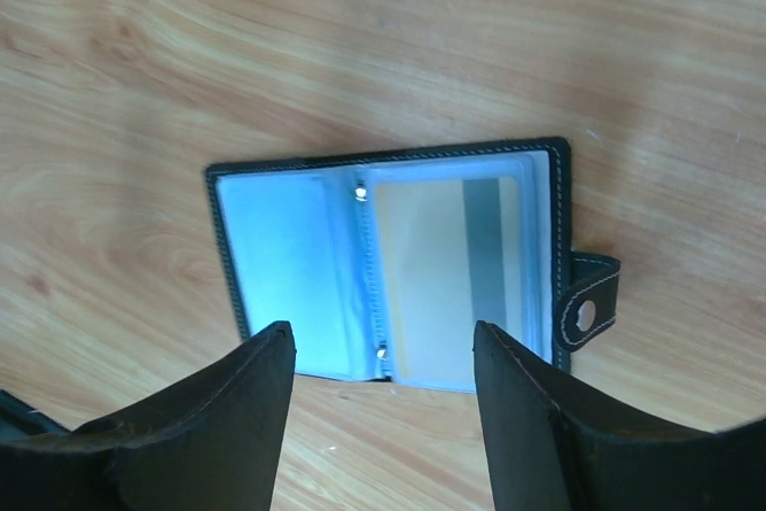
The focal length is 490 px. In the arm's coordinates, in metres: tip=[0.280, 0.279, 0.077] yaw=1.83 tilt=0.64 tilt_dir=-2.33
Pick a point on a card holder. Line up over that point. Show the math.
Card holder: pixel (389, 246)
Spot straight below the gripper: (417, 275)
Offset right in the picture ≈ -0.012 m
Offset up in the picture ≈ 0.010 m
Picture right, in the arm's axes = (cos(yaw), sin(yaw)) = (cos(1.83), sin(1.83)) = (-0.256, 0.967)
Picture up, in the arm's axes = (-sin(yaw), cos(yaw)) = (-0.967, -0.256)
Move = offset right · picture right + offset up · picture up = -0.012 · (-0.256, 0.967) + 0.010 · (-0.967, -0.256) = (-0.007, -0.014) m
Goal = tip + move = (0.280, 0.279) + (-0.007, -0.014) = (0.273, 0.265) m
Length of the move = √((-0.007)² + (-0.014)²) = 0.016 m
Lined up already (within 0.02 m)? 0.016 < 0.02, so yes
